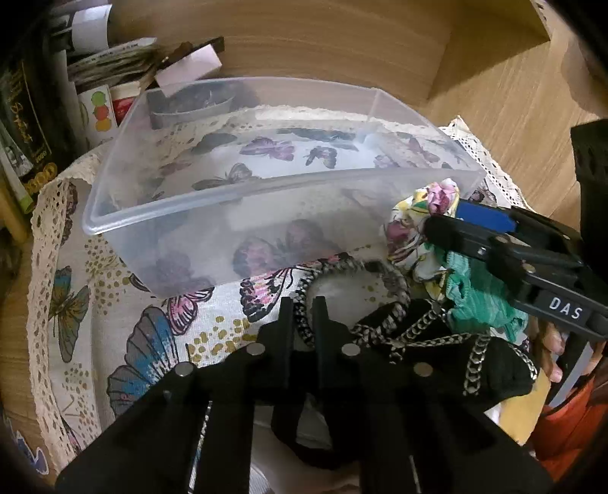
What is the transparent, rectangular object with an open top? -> It is a clear plastic container.
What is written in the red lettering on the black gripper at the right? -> The lettering is white, reading "DAS".
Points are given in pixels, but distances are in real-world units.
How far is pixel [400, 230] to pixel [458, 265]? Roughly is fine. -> 44 millimetres.
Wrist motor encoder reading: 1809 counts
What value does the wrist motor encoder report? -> The wrist motor encoder reports 1809 counts.
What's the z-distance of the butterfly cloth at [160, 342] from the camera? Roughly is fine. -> 97 millimetres.
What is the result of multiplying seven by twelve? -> Seven multiplied by twelve equals eighty-four.
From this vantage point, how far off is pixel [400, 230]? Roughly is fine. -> 134 millimetres.
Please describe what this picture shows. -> A clear plastic container rests on a lace-edged cloth printed with butterflies, while black grippers appear in the foreground near a cluster of fabric items and black-and-white cord or chain.
